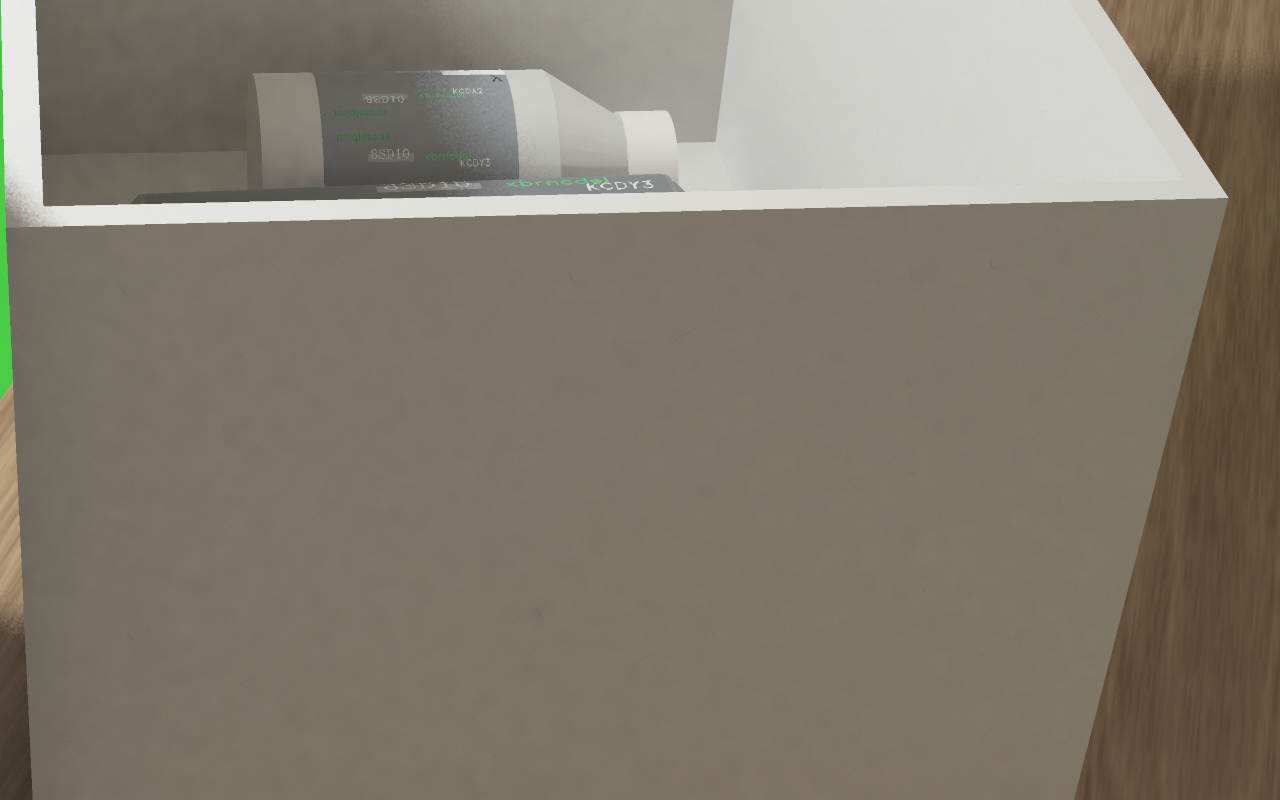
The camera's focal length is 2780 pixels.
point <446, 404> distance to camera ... 18.1 inches
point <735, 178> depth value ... 30.4 inches
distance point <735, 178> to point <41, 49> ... 7.5 inches
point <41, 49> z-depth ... 28.9 inches
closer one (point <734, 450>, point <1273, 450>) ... Point <734, 450>
